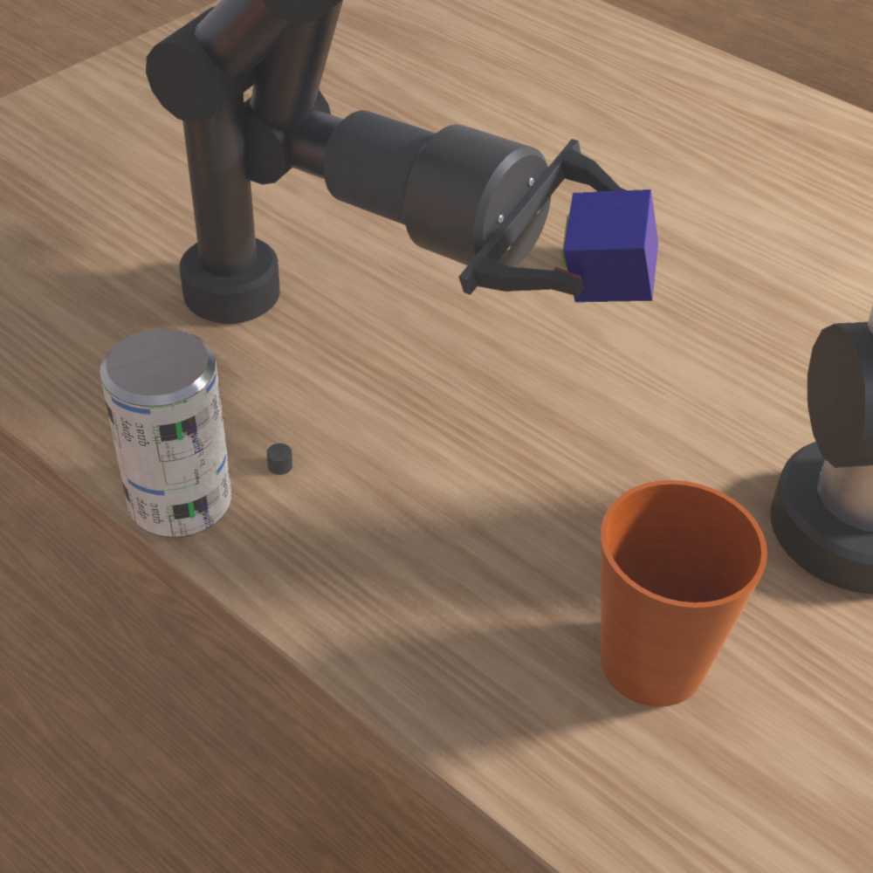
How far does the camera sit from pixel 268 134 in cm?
87.6

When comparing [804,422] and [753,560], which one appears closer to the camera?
[753,560]

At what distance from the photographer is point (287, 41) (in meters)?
0.791

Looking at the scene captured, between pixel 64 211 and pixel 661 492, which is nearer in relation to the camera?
pixel 661 492

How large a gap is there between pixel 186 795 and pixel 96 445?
87.0 centimetres

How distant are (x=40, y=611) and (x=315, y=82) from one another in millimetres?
1175

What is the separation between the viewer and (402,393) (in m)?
0.913

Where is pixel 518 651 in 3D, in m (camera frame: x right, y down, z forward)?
(0.048, 0.126, 0.761)

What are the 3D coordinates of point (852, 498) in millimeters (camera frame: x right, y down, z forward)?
(250, 37, 778)

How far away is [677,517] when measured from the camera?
0.724 metres

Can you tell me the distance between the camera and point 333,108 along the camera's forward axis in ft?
3.853

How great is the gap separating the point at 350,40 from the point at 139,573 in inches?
35.40

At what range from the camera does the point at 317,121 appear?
872 mm

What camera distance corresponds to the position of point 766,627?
0.779m

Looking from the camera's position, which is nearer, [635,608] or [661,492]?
[635,608]

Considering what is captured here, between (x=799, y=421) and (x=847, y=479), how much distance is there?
13.6cm

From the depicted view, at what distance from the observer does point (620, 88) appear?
3.986 ft
